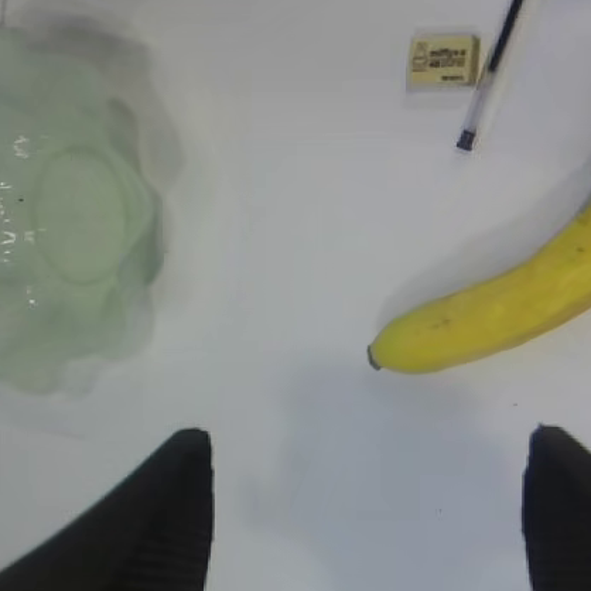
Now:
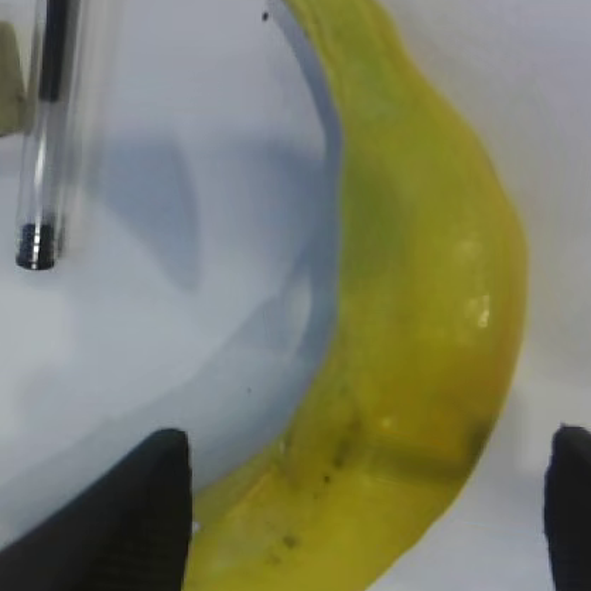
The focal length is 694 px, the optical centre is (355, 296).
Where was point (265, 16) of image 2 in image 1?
out of view
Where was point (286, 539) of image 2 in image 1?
[578, 249]
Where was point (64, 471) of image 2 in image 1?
[445, 266]
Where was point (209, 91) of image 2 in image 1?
[566, 67]
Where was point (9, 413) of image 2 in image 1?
[425, 231]
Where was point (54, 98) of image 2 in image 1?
[493, 70]
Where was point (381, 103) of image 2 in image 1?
out of view
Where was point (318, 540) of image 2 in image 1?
out of view
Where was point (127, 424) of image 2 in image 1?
[486, 239]
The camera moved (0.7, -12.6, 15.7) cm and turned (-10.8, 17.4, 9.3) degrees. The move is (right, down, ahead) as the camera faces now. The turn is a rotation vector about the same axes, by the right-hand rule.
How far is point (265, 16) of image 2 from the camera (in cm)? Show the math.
Same point in image 1: out of view, so can't triangulate
Depth by eye ≈ 13.5 cm
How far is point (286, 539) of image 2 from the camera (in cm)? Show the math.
Same point in image 1: (578, 249)
Lens distortion: small
Corrected for the turn = (578, 249) rotated by (10.8, -17.4, -9.3) degrees = (343, 101)
Disparity in y = 101 - 539 = -438 px
Pixels from centre = 101 - 296 = -195 px
Depth = (focal length × move down - pixels from centre × move ahead) / disparity = (694 × (-12.6) - (-195) × 15.7) / (-438) = (-8744.4 - (-3061.5)) / (-438) = -5682.9 / (-438) = 13.0 cm
